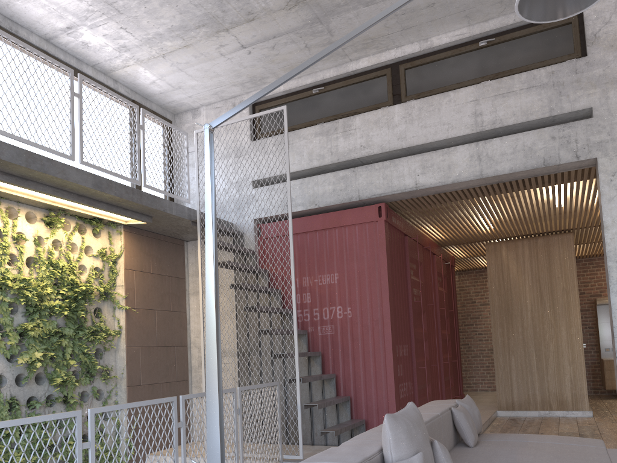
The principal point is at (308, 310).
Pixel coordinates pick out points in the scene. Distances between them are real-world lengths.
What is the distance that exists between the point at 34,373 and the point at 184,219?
253 centimetres

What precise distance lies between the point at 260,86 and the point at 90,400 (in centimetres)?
483

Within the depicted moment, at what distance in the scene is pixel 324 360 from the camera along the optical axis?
7075mm

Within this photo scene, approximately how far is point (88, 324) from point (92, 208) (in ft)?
4.58

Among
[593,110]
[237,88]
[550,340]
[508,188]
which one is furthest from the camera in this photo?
[550,340]

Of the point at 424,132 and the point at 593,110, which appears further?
the point at 424,132

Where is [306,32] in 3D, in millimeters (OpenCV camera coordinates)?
(-25, -3325, 6315)

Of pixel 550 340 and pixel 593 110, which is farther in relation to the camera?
pixel 550 340

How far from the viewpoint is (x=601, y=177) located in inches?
222

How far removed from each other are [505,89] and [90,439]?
224 inches

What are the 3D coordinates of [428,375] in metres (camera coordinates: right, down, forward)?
(1.87, 1.00, 8.24)

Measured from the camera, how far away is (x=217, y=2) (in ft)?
18.7

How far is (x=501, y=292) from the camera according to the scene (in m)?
9.73

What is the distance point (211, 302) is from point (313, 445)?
4272 millimetres

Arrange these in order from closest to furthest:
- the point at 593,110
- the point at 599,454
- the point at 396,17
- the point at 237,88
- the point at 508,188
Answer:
the point at 599,454
the point at 593,110
the point at 396,17
the point at 508,188
the point at 237,88

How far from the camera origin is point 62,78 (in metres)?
6.40

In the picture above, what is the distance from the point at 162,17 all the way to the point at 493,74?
152 inches

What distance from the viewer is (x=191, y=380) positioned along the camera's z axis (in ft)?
25.8

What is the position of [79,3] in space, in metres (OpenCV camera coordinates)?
(-2.43, -3.26, 5.60)

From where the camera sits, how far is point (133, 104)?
601 cm

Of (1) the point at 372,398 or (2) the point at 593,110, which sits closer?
(2) the point at 593,110

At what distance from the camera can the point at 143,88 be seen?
293 inches

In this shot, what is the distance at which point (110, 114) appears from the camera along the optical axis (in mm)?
7074
